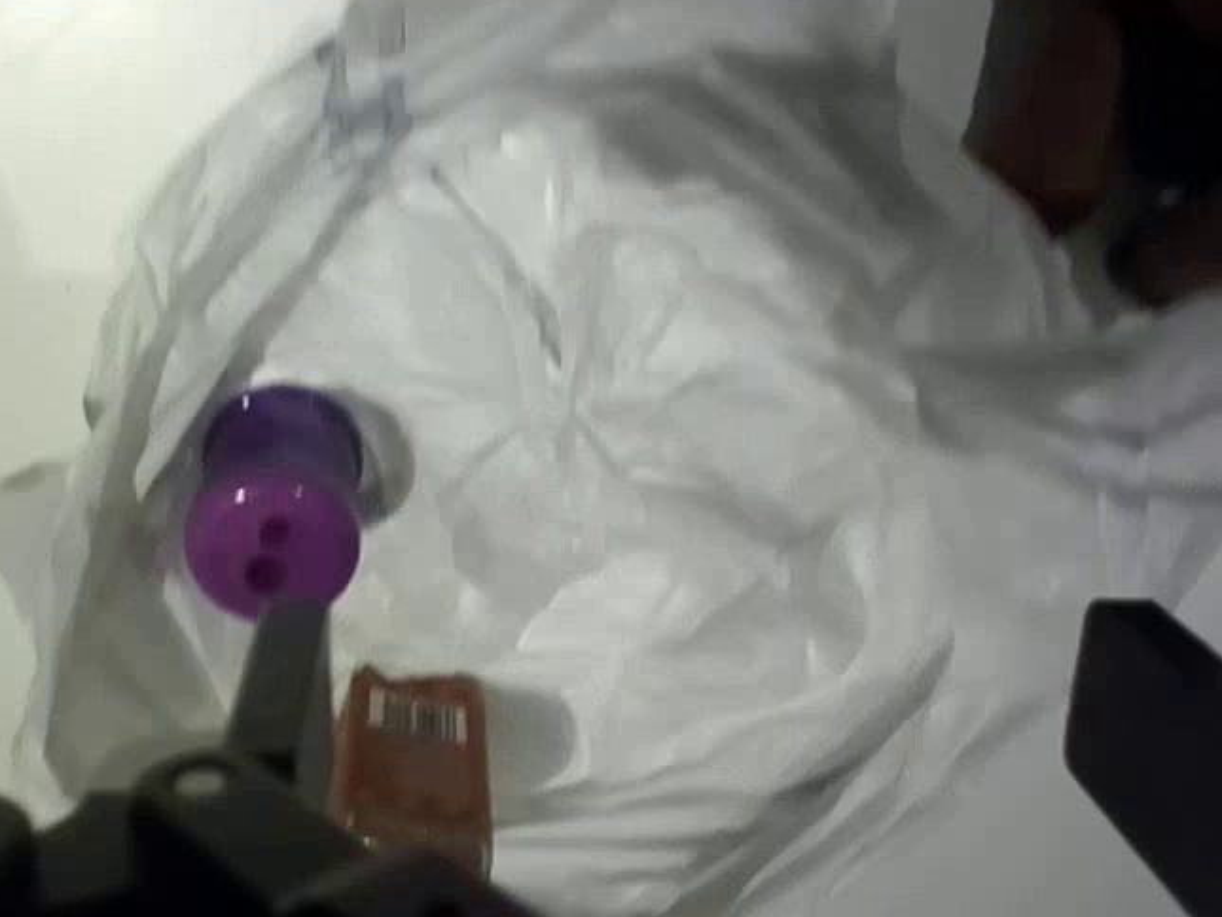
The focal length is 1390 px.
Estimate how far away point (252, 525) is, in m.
0.350
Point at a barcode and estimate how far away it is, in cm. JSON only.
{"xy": [417, 719], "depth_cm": 40.8}
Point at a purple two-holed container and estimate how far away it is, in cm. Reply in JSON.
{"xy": [275, 535], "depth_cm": 35.4}
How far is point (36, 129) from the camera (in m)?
0.368
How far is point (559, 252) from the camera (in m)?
0.373
